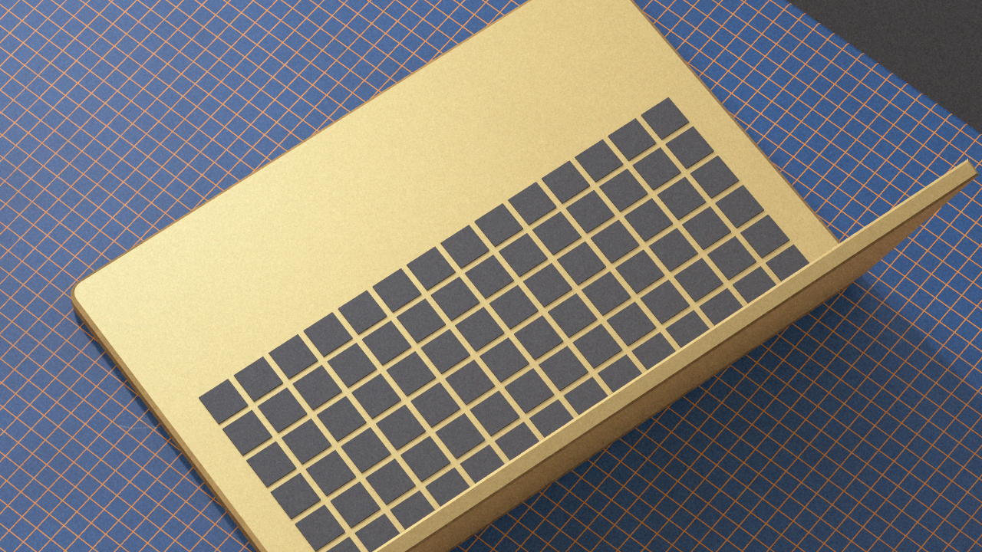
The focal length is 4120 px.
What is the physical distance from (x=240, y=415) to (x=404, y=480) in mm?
81

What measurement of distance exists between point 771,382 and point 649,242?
86mm

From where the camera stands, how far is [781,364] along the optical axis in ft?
6.125

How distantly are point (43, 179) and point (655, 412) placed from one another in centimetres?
30.7

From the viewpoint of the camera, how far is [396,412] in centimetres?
184.3

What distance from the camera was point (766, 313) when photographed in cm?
167.2

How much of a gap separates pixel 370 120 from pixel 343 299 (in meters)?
0.093

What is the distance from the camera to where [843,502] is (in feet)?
6.024

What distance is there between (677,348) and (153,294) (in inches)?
9.40

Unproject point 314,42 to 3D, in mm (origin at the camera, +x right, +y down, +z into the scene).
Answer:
(-83, -110, 1944)

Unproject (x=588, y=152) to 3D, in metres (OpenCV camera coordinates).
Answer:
(0.045, -0.057, 1.902)

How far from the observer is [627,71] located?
1.922 metres

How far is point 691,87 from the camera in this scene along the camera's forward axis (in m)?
1.919

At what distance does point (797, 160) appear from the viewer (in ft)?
6.281

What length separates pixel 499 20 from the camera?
193.6 cm

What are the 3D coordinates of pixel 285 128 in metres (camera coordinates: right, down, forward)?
(-0.096, -0.069, 1.923)

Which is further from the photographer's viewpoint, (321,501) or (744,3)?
(744,3)

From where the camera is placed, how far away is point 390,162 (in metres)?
1.901

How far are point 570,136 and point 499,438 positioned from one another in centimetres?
15.8
